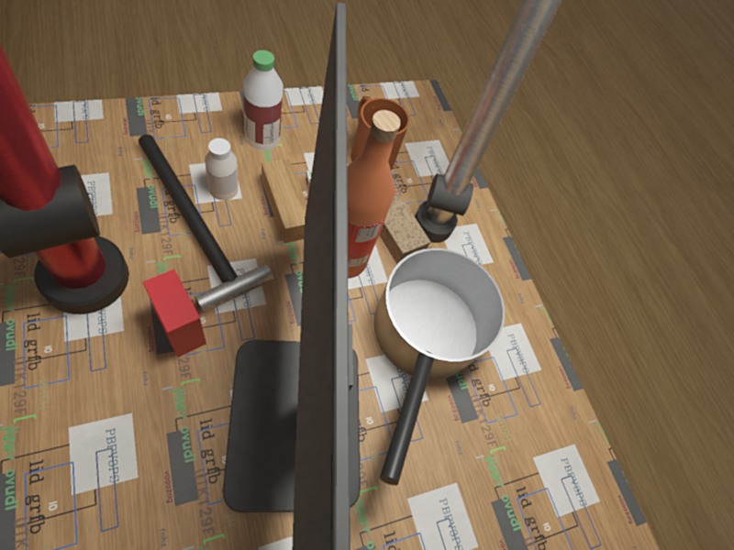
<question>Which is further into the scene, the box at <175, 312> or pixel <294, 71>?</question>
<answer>Measured from the camera, the farther of the box at <175, 312> and pixel <294, 71> is pixel <294, 71>.</answer>
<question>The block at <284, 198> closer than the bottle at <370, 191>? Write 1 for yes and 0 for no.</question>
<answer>0</answer>
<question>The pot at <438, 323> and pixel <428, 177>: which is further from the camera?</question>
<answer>Between the pot at <438, 323> and pixel <428, 177>, the more distant from the lens is pixel <428, 177>.</answer>
